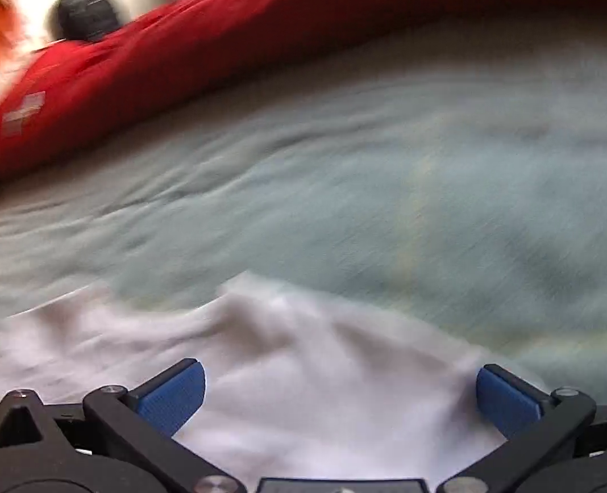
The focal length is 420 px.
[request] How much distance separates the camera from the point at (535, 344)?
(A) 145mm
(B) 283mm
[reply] (A)
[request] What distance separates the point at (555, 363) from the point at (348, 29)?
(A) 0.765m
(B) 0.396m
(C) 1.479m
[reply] (B)
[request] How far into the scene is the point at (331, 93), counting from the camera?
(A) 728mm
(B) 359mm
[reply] (B)
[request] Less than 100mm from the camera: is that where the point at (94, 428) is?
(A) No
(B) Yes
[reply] (B)
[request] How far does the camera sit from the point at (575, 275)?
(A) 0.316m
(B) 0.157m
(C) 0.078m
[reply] (B)
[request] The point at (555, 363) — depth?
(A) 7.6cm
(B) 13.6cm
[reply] (B)
